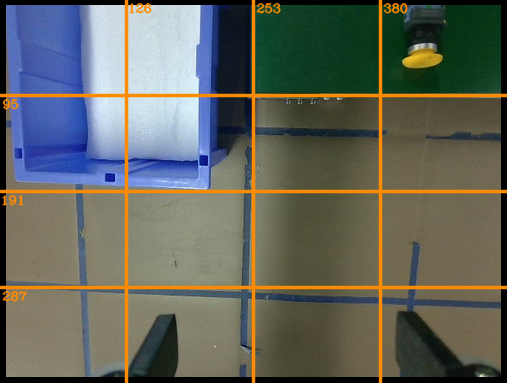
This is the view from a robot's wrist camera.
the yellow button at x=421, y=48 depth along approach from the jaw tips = 231 millimetres
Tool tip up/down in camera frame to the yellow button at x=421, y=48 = Up
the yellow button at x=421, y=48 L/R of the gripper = Right
